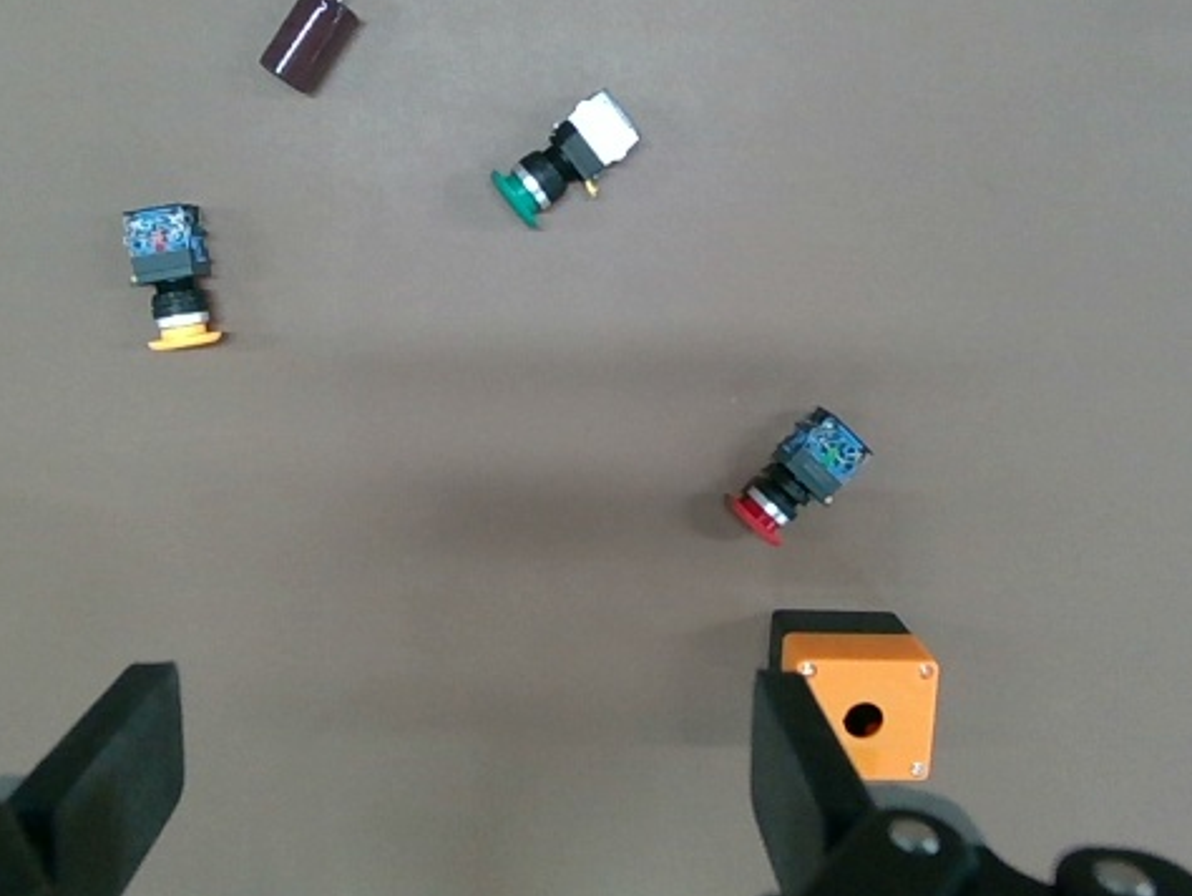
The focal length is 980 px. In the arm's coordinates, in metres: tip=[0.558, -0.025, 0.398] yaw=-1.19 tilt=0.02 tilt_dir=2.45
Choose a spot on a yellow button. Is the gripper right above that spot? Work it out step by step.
Yellow button: at (179, 270)
Where the gripper would land: (526, 353)
Error right in the image ≈ -0.186 m
Error up in the image ≈ 0.052 m
Image right, in the arm's axes = (cos(yaw), sin(yaw)) = (cos(-1.19), sin(-1.19)) = (0.372, -0.928)
Image up, in the arm's axes = (-sin(yaw), cos(yaw)) = (0.928, 0.372)
Move = error right × image right + error up × image up = -0.186 × (0.372, -0.928) + 0.052 × (0.928, 0.372) = (-0.021, 0.192) m
Target = tip + move = (0.558, -0.025) + (-0.021, 0.192) = (0.537, 0.167) m
Distance to move = √((-0.021)² + 0.192²) = 0.193 m
Lined up (within 0.02 m)? 0.193 ≥ 0.02, so no
